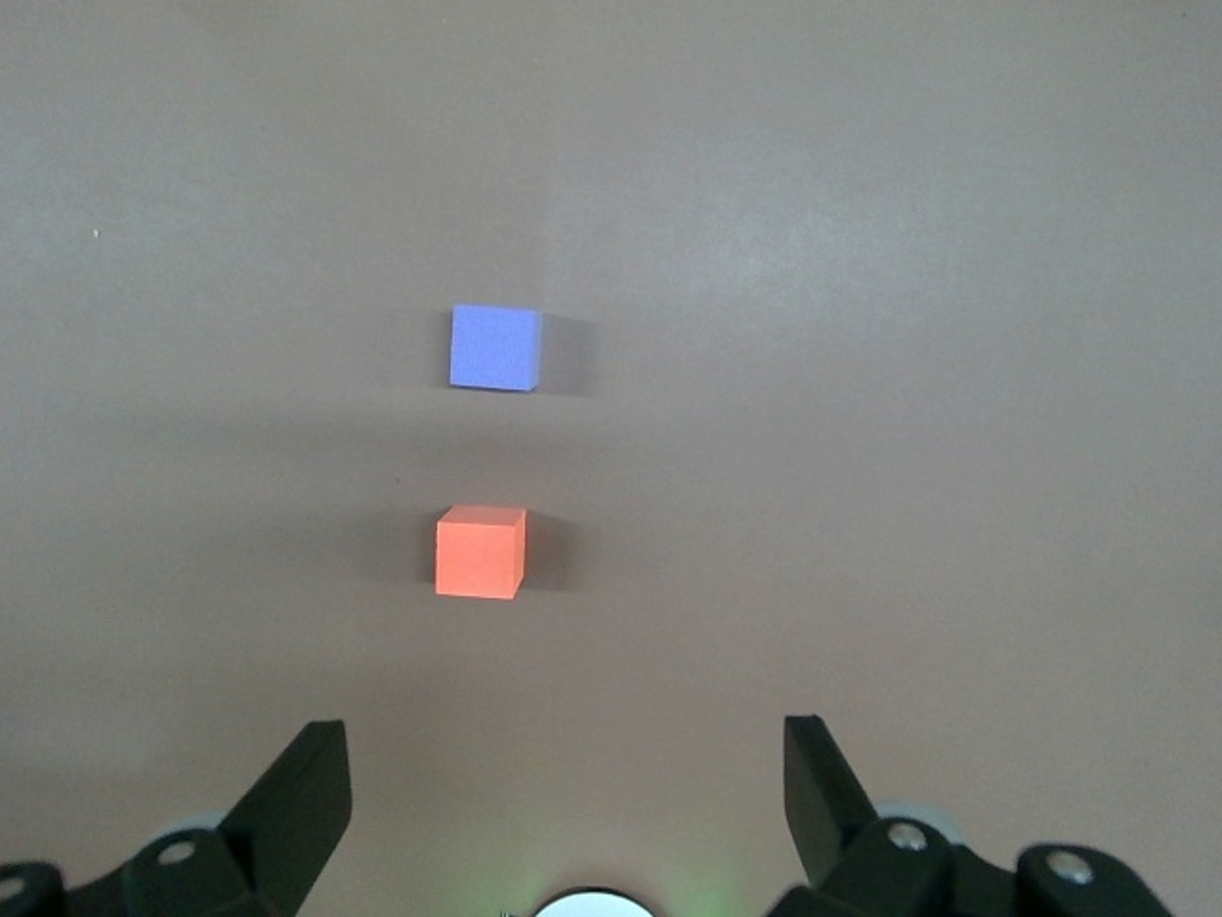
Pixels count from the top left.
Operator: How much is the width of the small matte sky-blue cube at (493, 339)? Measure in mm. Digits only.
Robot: 66
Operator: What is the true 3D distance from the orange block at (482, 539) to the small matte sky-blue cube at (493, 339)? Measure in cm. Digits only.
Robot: 15.6
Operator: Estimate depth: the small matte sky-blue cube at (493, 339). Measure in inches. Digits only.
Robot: 21.7
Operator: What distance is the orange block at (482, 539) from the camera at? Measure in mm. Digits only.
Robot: 580
